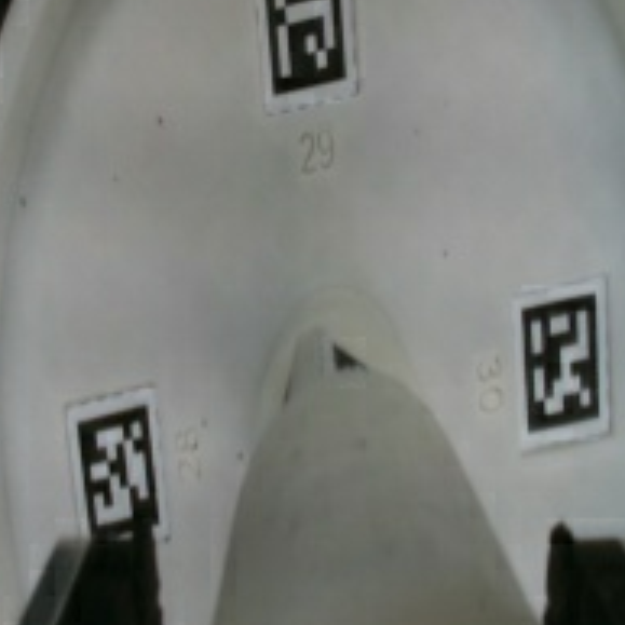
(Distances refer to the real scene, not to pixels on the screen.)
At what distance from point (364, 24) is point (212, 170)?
0.046 m

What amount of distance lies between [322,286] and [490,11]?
6.0 cm

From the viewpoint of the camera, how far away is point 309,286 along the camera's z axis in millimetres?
140

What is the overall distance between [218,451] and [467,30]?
0.093 metres

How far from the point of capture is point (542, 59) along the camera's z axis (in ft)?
0.443

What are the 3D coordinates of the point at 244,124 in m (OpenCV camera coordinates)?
(-0.018, -0.028, 0.138)

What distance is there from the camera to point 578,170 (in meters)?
0.137

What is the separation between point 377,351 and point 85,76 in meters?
0.088

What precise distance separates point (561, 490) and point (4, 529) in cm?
15.4

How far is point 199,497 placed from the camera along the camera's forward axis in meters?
0.145

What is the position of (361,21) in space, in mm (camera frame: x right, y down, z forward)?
(13, -44, 135)

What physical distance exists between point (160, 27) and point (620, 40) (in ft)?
0.394

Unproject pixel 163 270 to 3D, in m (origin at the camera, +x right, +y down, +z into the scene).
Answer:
(-0.041, -0.006, 0.141)

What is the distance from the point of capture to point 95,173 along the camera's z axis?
0.455 feet

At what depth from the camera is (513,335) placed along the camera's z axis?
5.53 inches

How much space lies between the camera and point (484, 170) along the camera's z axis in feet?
0.451

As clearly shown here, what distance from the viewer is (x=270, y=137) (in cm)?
13.8

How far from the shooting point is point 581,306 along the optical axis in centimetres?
13.9
